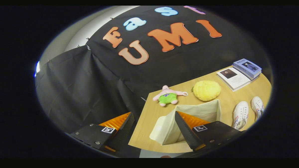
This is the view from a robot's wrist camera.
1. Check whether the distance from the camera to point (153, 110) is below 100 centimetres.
Yes.
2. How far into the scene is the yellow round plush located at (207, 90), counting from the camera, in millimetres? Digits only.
348
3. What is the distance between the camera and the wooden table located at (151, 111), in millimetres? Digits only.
589
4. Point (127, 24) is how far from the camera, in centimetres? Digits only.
51.4
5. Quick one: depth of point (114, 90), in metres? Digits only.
0.911
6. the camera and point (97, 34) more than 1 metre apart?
No.
